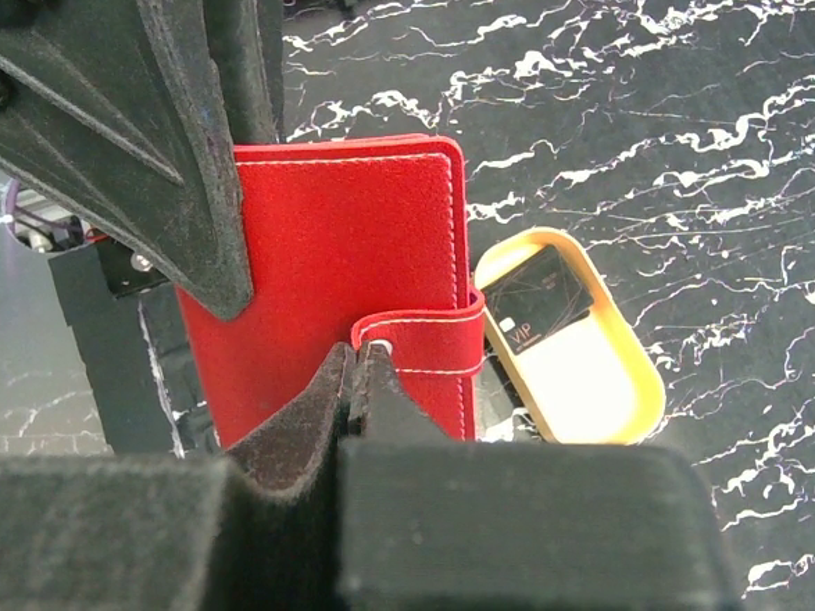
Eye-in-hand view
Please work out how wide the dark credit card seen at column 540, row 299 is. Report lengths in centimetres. Just about 8.0 cm.
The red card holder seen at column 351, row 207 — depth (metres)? It's 0.133 m away.
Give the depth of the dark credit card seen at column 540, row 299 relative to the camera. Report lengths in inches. Maybe 20.0 in.
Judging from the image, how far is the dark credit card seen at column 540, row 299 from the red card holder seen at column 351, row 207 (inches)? Around 15.7 in, point to point.
